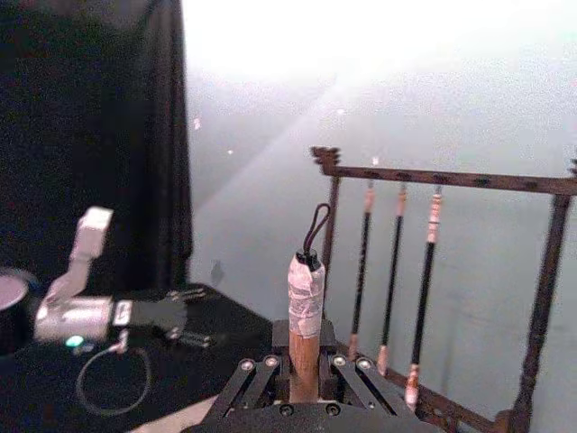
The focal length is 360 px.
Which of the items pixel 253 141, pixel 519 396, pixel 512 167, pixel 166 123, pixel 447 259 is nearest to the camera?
pixel 519 396

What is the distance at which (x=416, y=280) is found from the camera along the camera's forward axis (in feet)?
1.732

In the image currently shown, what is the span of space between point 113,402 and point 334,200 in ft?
1.369

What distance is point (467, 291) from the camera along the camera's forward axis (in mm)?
473

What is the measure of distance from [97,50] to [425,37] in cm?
83.5

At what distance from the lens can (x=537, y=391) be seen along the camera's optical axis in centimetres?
41.7

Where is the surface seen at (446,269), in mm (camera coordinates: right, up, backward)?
(224, -73, -493)

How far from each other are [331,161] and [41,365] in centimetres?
56.1

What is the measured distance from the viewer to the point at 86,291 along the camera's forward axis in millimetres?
965

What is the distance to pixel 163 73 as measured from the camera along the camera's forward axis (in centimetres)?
101.5

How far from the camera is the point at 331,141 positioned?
641 mm

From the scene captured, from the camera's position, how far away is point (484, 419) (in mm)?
342

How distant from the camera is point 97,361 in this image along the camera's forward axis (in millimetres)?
586

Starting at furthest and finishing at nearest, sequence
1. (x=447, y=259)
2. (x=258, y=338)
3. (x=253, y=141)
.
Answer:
(x=253, y=141) → (x=258, y=338) → (x=447, y=259)

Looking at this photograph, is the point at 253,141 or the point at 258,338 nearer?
the point at 258,338

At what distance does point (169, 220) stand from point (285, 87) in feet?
1.800

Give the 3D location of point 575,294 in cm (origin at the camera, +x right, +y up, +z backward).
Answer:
(31.6, -8.5, -38.5)

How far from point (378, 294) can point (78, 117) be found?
857 mm

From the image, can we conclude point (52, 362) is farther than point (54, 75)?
No

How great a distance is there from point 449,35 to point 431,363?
1.507 ft

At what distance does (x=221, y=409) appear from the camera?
110mm

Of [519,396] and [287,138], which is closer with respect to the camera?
[519,396]

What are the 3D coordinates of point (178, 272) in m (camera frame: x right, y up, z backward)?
(-0.333, -0.172, -1.090)
